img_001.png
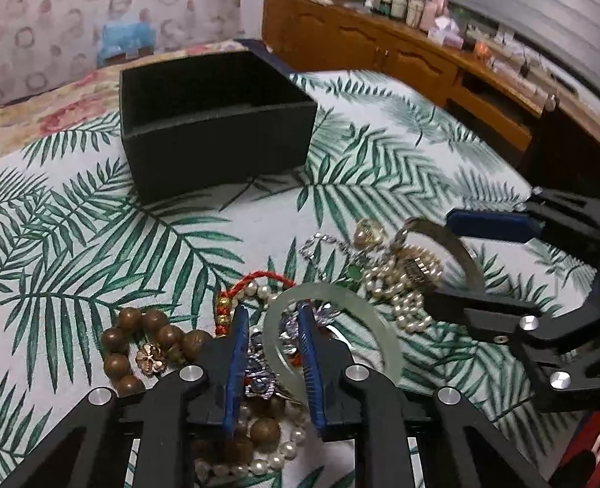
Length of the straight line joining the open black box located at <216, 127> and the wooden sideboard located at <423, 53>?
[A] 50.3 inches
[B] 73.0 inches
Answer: A
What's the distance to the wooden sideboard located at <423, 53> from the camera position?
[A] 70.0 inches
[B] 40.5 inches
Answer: B
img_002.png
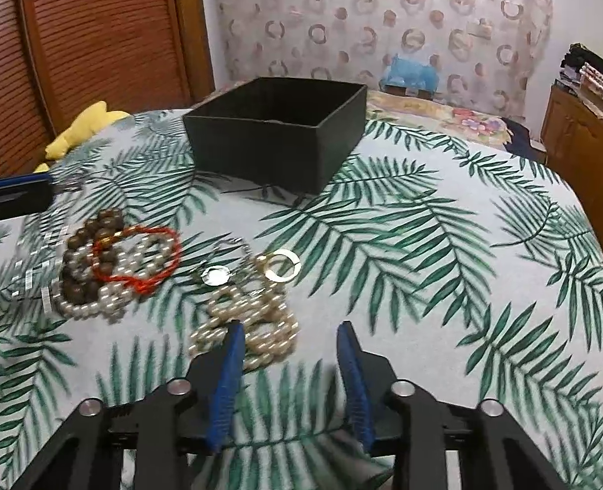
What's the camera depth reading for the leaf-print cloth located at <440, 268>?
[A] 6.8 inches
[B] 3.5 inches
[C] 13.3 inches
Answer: A
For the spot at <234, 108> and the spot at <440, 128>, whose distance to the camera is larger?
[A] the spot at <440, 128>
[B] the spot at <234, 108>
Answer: A
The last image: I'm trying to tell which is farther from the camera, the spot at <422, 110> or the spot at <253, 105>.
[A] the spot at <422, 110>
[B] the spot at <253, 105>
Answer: A
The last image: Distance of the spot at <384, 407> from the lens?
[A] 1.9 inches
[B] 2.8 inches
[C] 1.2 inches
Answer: B
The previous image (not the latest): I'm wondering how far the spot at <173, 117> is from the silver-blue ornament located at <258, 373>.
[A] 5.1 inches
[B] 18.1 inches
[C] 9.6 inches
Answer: C
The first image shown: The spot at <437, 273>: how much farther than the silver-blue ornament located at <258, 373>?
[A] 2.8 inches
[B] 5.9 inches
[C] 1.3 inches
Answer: A
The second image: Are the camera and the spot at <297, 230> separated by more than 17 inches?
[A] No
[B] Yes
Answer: A
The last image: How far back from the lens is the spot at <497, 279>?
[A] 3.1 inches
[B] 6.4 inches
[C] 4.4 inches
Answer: B
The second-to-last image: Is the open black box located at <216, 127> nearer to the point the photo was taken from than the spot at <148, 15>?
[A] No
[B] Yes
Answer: B
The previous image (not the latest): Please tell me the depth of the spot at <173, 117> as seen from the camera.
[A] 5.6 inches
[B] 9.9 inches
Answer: B
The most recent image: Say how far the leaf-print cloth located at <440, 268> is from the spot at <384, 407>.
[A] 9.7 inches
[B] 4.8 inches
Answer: B
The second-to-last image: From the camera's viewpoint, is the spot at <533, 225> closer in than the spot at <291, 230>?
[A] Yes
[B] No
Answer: A
